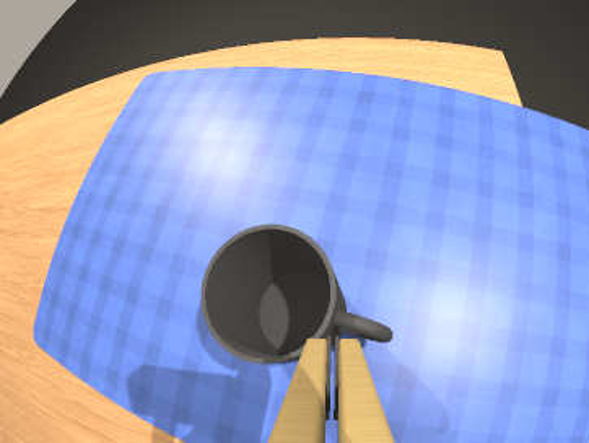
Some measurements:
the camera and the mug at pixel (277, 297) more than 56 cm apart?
No.
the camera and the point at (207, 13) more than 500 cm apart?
No.
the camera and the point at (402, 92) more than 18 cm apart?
Yes.
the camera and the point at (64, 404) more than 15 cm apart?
Yes.
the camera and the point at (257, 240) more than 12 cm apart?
Yes.
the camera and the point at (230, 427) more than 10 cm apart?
Yes.
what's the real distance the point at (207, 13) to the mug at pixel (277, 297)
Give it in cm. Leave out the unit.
239.1
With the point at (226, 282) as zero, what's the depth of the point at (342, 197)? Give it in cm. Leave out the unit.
9.4
